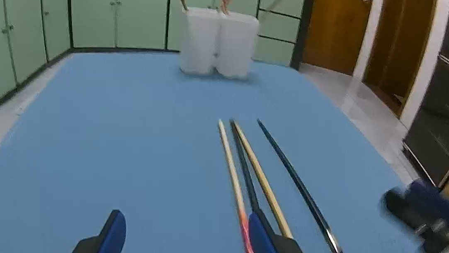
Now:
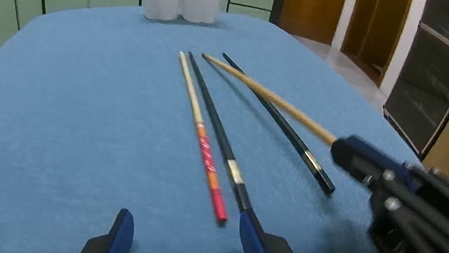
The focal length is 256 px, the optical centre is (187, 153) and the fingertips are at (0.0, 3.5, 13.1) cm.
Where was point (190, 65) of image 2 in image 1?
[230, 137]
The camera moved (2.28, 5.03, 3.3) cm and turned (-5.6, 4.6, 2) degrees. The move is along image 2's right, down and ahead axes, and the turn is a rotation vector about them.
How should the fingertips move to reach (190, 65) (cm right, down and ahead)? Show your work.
Match in image 1: (230, 137)
Lens distortion: small
With the camera's turn undone = (230, 137) rotated by (5.6, -4.6, -2) degrees = (208, 111)
Disparity in y = 111 - 65 = 46 px
Pixels from centre = 111 - 153 = -42 px
Depth = (focal length · move down - pixels from centre · move ahead) / disparity = (256 · 5.03 - (-42) · 3.3) / 46 = (1287.68 - (-138.6)) / 46 = 1426.28 / 46 = 31.0 cm
Right of the camera ≈ 0.3 cm
Down from the camera ≈ -11.1 cm
Offset = (right, down, depth) - fingertips = (0.3, -11.1, 31.0) - (0.0, 3.5, 13.1) = (0.3, -14.6, 17.9) cm
Between the fingers? no
